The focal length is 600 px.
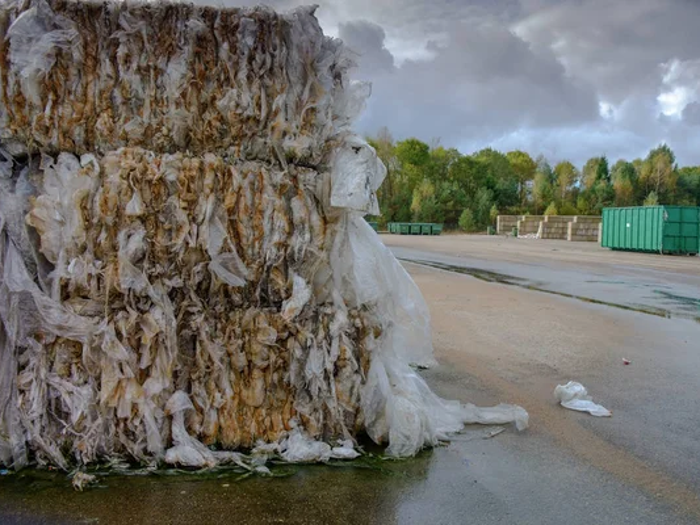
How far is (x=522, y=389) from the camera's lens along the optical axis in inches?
171

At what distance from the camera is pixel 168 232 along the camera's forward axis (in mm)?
2936

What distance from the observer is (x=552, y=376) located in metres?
4.72

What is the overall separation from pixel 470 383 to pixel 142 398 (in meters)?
2.48

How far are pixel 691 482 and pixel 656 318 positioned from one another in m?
5.49

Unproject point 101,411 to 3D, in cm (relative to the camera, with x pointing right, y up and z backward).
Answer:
(-115, -69, -281)

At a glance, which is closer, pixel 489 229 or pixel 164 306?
pixel 164 306

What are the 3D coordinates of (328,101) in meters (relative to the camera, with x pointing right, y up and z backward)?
(-0.11, 0.84, -3.15)

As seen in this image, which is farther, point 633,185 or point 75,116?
point 633,185

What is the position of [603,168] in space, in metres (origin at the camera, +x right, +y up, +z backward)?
(22.72, 8.41, -53.21)

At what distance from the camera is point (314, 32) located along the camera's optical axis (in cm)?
307

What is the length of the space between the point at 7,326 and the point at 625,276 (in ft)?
44.5

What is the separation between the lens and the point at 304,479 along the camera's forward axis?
8.88ft

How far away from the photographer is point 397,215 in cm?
5085

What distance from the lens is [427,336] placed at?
4.22 m

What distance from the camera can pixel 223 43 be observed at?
3.01 metres

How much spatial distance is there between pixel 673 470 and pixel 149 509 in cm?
247

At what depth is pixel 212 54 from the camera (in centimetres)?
302

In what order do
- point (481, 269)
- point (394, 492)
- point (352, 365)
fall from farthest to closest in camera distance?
point (481, 269) → point (352, 365) → point (394, 492)

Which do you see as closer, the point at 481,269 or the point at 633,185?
the point at 481,269

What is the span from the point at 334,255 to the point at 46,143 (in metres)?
1.50

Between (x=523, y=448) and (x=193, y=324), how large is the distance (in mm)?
1851

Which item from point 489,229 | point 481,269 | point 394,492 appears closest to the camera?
point 394,492
